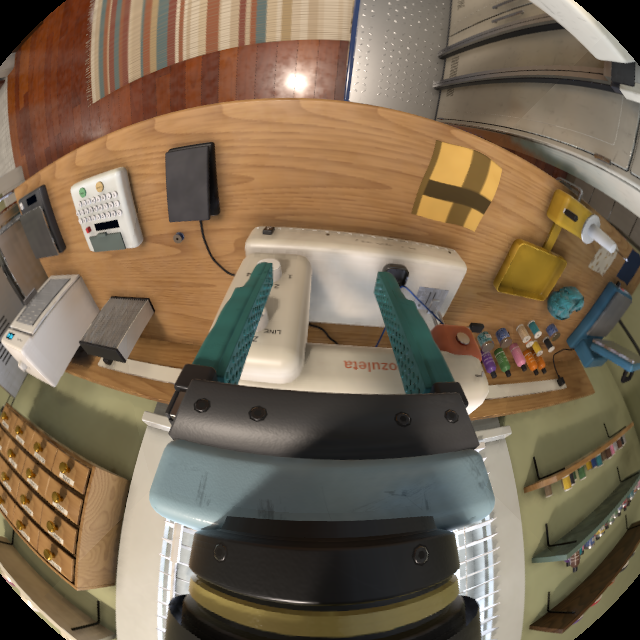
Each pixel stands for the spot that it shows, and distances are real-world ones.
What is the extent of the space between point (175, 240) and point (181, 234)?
1.7cm

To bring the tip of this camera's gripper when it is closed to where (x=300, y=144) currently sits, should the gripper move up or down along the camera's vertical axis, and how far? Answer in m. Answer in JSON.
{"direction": "up", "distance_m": 0.231}

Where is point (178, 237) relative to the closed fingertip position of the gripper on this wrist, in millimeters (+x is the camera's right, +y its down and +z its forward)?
(-272, -128, 231)

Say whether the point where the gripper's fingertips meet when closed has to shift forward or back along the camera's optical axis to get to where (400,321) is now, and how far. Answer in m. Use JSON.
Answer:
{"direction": "back", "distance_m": 0.052}

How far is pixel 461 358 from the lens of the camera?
281mm

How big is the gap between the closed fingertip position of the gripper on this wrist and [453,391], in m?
0.114

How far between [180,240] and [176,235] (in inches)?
0.51

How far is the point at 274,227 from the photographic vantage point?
37.7 centimetres

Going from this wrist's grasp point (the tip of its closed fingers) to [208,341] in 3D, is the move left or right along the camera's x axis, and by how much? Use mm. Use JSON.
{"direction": "left", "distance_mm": 48}

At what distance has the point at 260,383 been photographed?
244 millimetres

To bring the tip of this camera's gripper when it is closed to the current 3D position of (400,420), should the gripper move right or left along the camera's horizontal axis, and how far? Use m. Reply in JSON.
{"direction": "right", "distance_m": 0.017}

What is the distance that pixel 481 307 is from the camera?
1.684 feet

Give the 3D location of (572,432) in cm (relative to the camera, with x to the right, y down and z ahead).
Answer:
(102.6, 45.7, 54.0)

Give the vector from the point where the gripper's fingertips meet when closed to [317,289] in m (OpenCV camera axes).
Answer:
(-0.007, -0.022, 0.244)

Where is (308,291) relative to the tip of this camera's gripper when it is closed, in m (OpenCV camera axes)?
(-0.018, -0.008, 0.154)

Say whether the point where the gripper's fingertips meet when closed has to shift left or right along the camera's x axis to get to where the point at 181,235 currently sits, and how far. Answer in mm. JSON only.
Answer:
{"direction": "left", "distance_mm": 268}

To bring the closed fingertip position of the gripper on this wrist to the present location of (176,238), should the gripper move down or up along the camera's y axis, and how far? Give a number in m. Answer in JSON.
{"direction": "up", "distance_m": 0.127}

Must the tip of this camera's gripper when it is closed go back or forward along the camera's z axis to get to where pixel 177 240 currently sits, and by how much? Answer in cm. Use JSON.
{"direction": "forward", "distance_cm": 23.6}

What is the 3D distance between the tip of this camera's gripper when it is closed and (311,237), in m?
0.226
